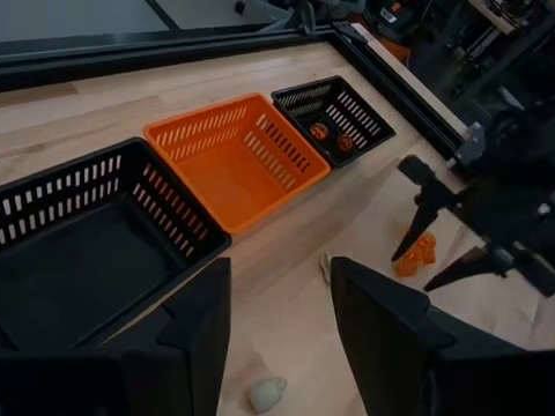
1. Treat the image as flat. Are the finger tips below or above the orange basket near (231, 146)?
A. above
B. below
B
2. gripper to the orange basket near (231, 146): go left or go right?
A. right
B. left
B
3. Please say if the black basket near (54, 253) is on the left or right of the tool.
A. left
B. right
A
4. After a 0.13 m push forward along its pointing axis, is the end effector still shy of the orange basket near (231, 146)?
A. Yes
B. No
A
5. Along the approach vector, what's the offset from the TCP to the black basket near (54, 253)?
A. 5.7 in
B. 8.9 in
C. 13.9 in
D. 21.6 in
A
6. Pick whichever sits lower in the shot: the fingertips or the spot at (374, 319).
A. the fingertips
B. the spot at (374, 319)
B
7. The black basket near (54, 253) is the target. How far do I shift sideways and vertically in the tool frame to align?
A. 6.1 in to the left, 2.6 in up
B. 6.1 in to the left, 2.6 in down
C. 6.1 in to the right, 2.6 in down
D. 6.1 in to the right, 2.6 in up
B
